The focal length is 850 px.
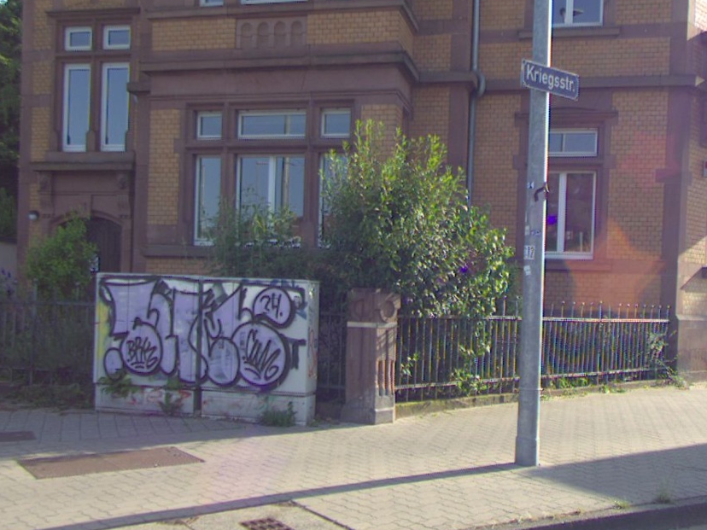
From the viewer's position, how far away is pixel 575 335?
12.4m

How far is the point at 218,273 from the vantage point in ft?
29.8

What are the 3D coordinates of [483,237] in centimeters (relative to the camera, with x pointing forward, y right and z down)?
(944, 145, -29)

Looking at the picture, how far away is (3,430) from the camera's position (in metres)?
7.38

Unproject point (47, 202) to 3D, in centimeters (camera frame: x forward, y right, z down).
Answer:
(1631, -583, -114)

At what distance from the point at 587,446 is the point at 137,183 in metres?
10.3

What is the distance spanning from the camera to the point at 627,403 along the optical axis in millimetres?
10184

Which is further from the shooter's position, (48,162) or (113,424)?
(48,162)

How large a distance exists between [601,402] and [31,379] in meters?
6.65

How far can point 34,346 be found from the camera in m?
9.86

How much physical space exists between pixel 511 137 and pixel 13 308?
839 centimetres

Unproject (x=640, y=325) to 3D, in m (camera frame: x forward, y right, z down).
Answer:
(13.34, 4.55, 0.92)

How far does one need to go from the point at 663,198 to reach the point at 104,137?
11.8 meters

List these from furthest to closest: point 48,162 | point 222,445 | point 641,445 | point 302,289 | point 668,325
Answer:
point 48,162 → point 668,325 → point 302,289 → point 641,445 → point 222,445

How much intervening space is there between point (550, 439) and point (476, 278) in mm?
2430

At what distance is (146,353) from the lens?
8.66 m

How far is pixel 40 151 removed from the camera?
16.6 metres

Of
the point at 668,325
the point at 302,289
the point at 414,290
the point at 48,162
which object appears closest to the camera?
the point at 302,289

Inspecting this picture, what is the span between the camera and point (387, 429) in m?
7.99

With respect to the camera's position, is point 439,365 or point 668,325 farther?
point 668,325

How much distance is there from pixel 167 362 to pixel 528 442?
3.80 meters

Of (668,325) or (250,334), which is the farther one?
(668,325)

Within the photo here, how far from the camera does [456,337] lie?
31.7 ft
